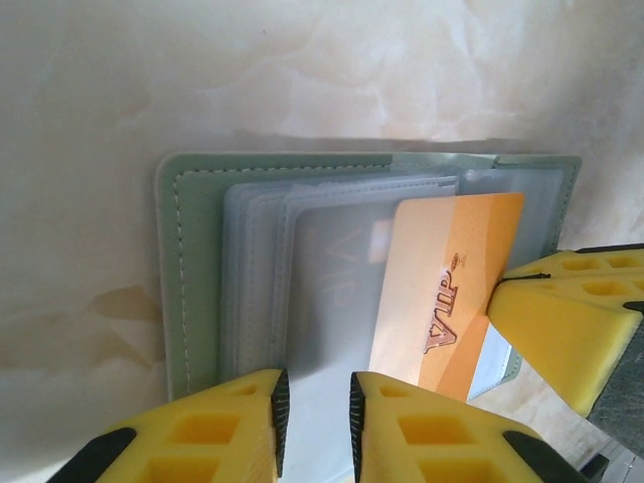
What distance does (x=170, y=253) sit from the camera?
7.9 centimetres

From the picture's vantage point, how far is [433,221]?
10.7 centimetres

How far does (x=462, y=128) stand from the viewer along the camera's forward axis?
0.118m

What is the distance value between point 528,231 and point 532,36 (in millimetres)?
66

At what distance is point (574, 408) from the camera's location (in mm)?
112

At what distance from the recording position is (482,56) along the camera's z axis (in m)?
0.112

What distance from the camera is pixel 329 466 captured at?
4.75 inches

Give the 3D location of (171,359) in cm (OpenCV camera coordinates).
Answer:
(-3.2, 2.5, 8.7)

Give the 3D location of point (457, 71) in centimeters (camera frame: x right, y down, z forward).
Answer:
(3.9, -4.8, 10.9)

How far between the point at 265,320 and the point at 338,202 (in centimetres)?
3.1

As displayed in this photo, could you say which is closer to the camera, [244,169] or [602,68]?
[244,169]

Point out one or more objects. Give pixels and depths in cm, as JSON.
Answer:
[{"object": "orange credit card", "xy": [454, 293], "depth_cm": 12.2}]

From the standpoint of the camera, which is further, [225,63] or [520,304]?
[520,304]

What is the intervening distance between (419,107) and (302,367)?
0.243 feet

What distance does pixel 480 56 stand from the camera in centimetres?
11.2

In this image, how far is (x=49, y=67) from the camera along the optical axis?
5.9 cm

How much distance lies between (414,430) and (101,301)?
0.063 metres

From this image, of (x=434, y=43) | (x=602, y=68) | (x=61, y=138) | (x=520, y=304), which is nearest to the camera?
(x=61, y=138)
